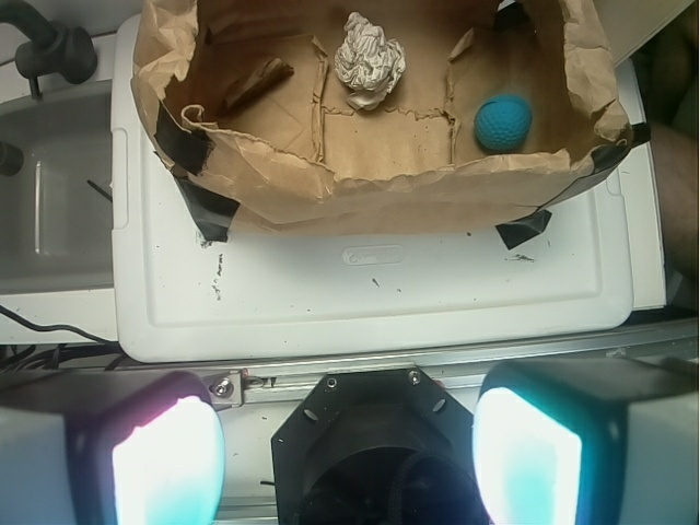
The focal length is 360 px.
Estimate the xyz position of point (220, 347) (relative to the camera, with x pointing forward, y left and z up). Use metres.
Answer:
(0.266, 0.083, -0.059)

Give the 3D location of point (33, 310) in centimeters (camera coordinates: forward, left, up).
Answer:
(27.2, 24.0, -3.4)

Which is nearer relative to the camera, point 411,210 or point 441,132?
point 411,210

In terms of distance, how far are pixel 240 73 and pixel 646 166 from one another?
0.34 m

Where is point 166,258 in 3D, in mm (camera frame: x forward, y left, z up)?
(269, 125, 7)

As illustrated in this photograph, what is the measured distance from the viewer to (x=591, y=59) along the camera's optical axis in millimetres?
177

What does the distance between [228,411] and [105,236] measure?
0.544 feet

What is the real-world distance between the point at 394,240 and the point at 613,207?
180 mm

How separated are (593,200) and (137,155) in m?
0.36

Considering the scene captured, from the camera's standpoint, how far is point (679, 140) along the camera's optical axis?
296mm

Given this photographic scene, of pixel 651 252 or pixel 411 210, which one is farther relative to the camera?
pixel 651 252

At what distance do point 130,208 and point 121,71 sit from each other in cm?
11.4

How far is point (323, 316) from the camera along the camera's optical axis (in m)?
0.27

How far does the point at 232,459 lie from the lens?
0.27 metres

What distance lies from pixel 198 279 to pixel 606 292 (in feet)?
1.03

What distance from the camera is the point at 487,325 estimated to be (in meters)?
0.27

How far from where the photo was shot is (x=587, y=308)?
0.27 meters

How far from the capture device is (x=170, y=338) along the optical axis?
0.27 m

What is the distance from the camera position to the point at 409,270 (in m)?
0.27

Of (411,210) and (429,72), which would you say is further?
(429,72)

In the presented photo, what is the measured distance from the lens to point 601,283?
0.27 m
